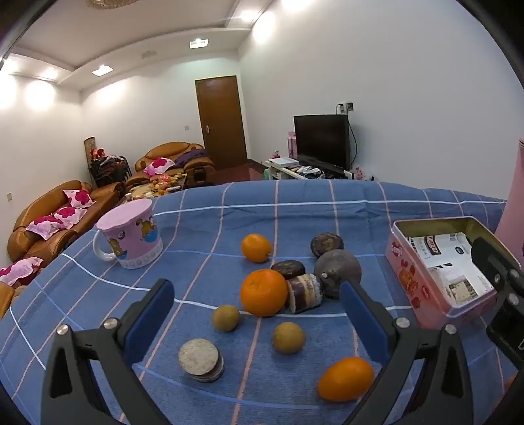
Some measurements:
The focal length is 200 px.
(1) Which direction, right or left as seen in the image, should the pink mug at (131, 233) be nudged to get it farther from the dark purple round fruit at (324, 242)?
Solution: Left
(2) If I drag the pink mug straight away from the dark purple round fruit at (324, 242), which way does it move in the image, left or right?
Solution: Left
